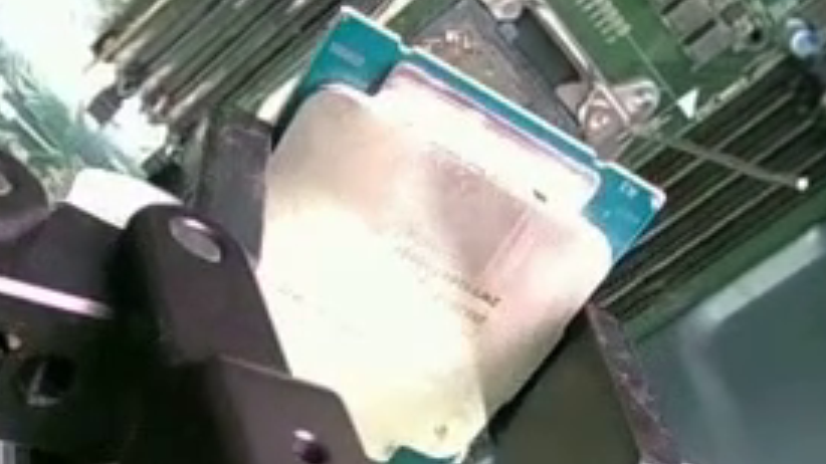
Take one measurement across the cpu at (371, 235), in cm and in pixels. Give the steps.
Actual size ≈ 4.3 cm
Edge pixels: (263, 171), (553, 345)
Size in pixels = √((553 − 263)² + (345 − 171)²) = 338 px
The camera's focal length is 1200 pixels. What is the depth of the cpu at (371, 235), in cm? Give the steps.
Distance from the camera = focal length × actual size ÷ size in pixels = 1200 × 4.3 ÷ 338 = 15.3 cm
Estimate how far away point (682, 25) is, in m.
0.313
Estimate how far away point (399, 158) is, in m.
0.140
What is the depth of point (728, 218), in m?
0.339
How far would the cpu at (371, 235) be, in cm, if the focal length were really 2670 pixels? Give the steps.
Distance from the camera = focal length × actual size ÷ size in pixels = 2670 × 4.3 ÷ 338 = 34.0 cm
